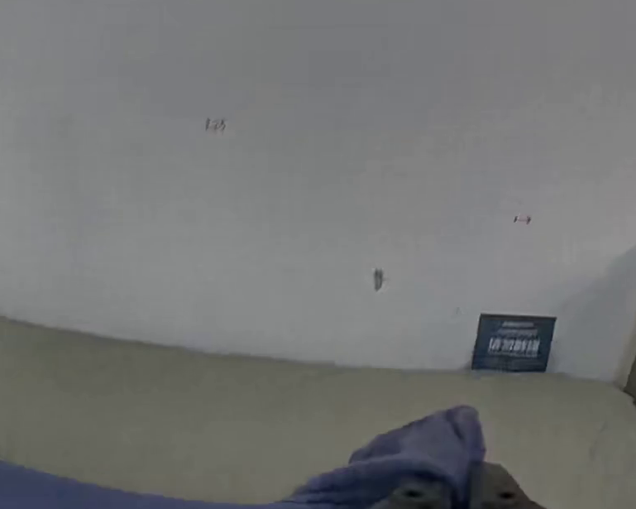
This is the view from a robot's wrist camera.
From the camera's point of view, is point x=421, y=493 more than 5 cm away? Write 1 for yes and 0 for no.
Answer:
1
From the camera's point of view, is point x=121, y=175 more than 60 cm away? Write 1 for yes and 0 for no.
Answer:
1
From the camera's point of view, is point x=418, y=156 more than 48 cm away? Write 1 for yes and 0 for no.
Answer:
1
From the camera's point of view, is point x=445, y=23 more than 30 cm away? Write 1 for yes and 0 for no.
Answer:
1
